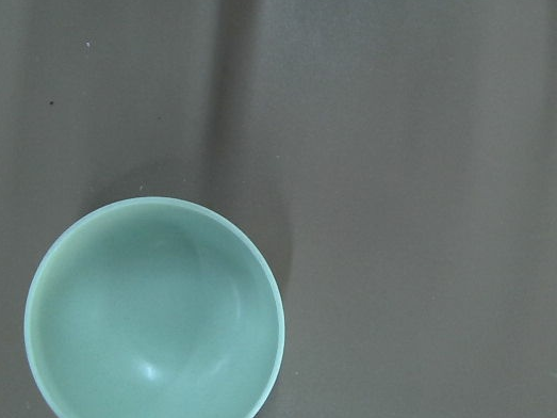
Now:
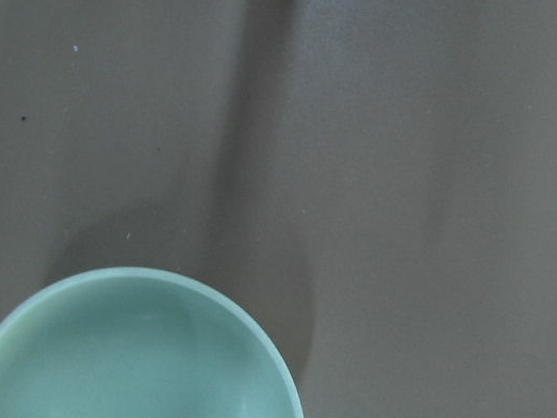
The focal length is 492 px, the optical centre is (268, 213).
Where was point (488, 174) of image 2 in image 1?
[420, 115]
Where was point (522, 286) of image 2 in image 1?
[454, 201]
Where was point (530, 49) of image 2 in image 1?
[446, 13]
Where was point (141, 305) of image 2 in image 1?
[154, 238]
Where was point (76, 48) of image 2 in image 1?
[88, 44]
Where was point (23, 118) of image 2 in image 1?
[51, 103]
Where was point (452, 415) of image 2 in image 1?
[407, 308]
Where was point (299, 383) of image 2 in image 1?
[284, 292]
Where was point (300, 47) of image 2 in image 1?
[265, 27]
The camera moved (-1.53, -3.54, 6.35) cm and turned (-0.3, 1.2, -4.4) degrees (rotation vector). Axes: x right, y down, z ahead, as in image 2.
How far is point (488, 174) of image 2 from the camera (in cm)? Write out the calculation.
In image 1: (420, 115)
Lens distortion: small
Corrected for the turn = (420, 115) rotated by (0.3, -1.2, 4.4) degrees = (416, 124)
Shift in x = 416 - 488 = -72 px
Pixels from centre = 416 - 268 = 148 px
Depth = (focal length * move right - pixels from centre * move ahead) / shift = (492 * (-1.53) - 148 * 6.35) / (-72) = (-752.76 - 939.8) / (-72) = -1692.56 / (-72) = 23.5 cm
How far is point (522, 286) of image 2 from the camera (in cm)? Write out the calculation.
In image 1: (454, 201)
Lens distortion: small
Corrected for the turn = (454, 201) rotated by (0.3, -1.2, 4.4) degrees = (443, 212)
Shift in x = 443 - 522 = -79 px
Pixels from centre = 443 - 268 = 175 px
Depth = (focal length * move right - pixels from centre * move ahead) / shift = (492 * (-1.53) - 175 * 6.35) / (-79) = (-752.76 - 1111.25) / (-79) = -1864.01 / (-79) = 23.6 cm
